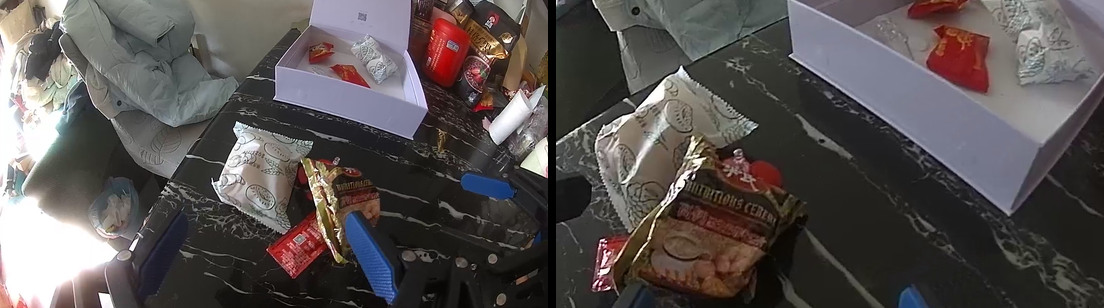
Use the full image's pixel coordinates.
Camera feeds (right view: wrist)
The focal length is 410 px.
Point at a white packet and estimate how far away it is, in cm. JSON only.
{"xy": [661, 133], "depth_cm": 24.4}
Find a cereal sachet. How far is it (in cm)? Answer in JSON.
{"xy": [714, 239], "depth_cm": 19.9}
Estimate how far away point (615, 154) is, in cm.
24.9
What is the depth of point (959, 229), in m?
0.22
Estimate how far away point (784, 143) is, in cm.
28.3
